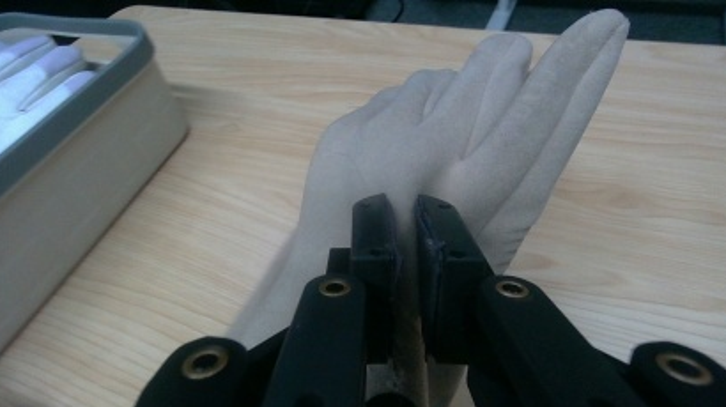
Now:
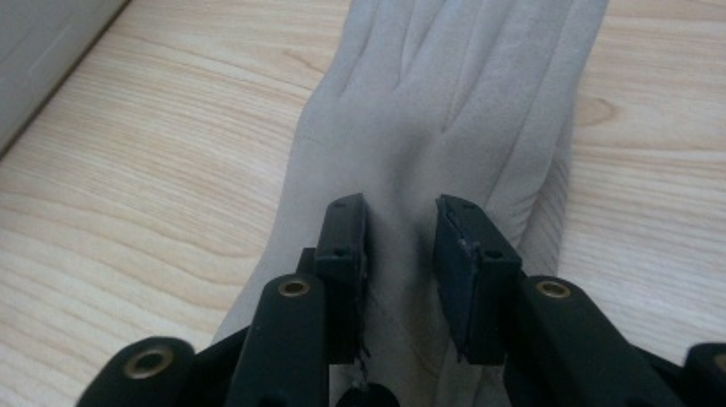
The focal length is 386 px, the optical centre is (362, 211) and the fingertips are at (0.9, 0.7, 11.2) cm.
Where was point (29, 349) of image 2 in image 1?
[103, 383]
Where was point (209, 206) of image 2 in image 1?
[222, 294]
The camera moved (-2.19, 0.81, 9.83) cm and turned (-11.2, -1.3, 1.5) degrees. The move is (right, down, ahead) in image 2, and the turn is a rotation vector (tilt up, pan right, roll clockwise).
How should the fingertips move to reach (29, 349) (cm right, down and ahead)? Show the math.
Same point in image 1: (103, 383)
Lens distortion: small
With the camera's turn undone = (103, 383) rotated by (11.2, 1.3, -1.5) degrees = (135, 303)
Disparity in x = 135 - 29 = 106 px
Pixels from centre = 135 - 362 = -227 px
Depth = (focal length × move right - pixels from centre × move ahead) / disparity = (386 × (-2.19) - (-227) × 9.83) / 106 = (-845.34 - (-2231.41)) / 106 = 1386.07 / 106 = 13.1 cm
Right of the camera = (x - centre x) × depth / focal length = (29 - 362) × 13.1 / 386 = -11.3 cm
Down from the camera = (y - centre y) × depth / focal length = (349 - 211) × 13.1 / 386 = 4.7 cm
Offset = (right, down, depth) - fingertips = (-11.3, 4.7, 13.1) - (0.9, 0.7, 11.2) = (-12.2, 4.0, 1.9) cm
Between the fingers? no
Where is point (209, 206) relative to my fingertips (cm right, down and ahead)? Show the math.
Same point in image 1: (222, 294)
Lens distortion: small
With the camera's turn undone = (222, 294) rotated by (11.2, 1.3, -1.5) degrees = (236, 220)
Disparity in x = 236 - 209 = 27 px
Pixels from centre = 236 - 362 = -126 px
Depth = (focal length × move right - pixels from centre × move ahead) / disparity = (386 × (-2.19) - (-126) × 9.83) / 27 = (-845.34 - (-1238.58)) / 27 = 393.24 / 27 = 14.6 cm
Right of the camera = (x - centre x) × depth / focal length = (209 - 362) × 14.6 / 386 = -5.8 cm
Down from the camera = (y - centre y) × depth / focal length = (206 - 211) × 14.6 / 386 = -0.2 cm
Offset = (right, down, depth) - fingertips = (-5.8, -0.2, 14.6) - (0.9, 0.7, 11.2) = (-6.7, -0.9, 3.4) cm
Between the fingers? no
